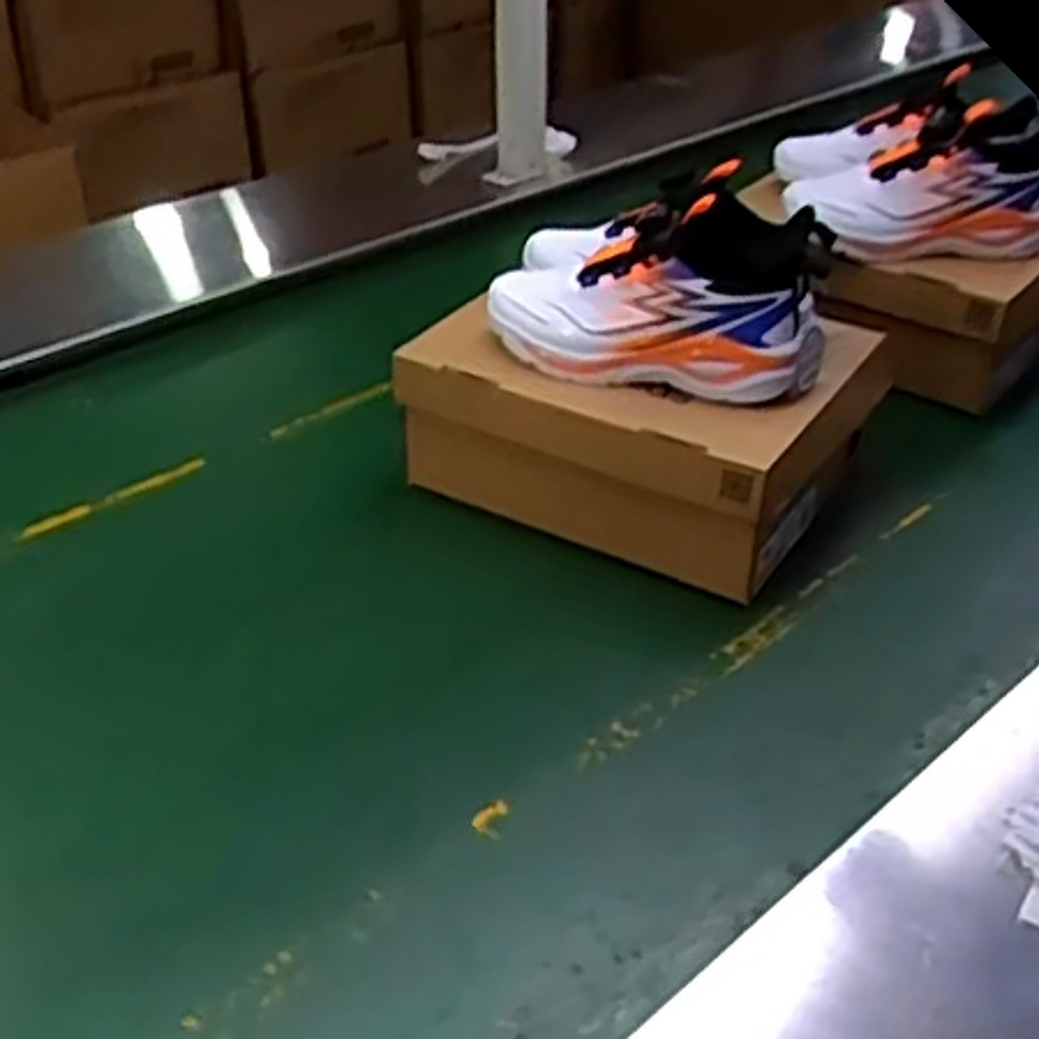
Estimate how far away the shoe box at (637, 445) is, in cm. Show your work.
Edge pixels: (391, 360), (886, 395)
Actual size ≈ 38.4 cm
Size in pixels = sqrt((886 - 391)^2 + (395 - 360)^2) = 496 px
Focal length ≈ 1280 px
Depth = focal length * actual size / size in pixels = 1280 * 38.4 / 496 = 99.1 cm
